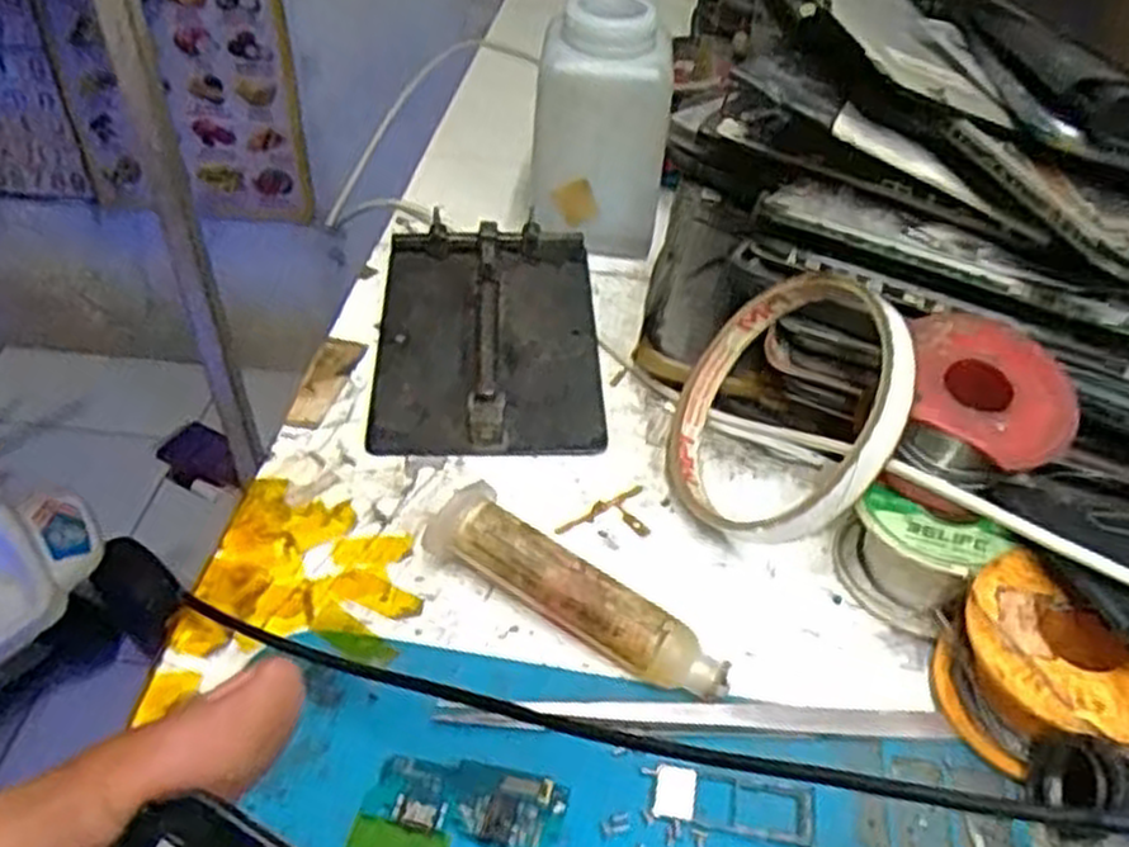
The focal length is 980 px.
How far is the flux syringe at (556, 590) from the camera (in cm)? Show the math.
Edges: (442, 506), (717, 697)
Real span ≈ 9.2 cm
Span in pixels = √((717 - 442)² + (697 - 506)²) = 335 px
Depth = focal length × real span / span in pixels = 980 × 9.2 / 335 = 26.9 cm
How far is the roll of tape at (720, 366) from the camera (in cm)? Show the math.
Edges: (791, 277), (789, 541)
Real span ≈ 7.9 cm
Span in pixels = √((791 - 789)² + (541 - 277)²) = 264 px
Depth = focal length × real span / span in pixels = 980 × 7.9 / 264 = 29.3 cm
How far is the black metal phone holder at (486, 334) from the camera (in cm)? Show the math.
Edges: (377, 341), (598, 341)
Real span ≈ 8.2 cm
Span in pixels = 598 - 377 = 221 px
Depth = focal length × real span / span in pixels = 980 × 8.2 / 221 = 36.4 cm
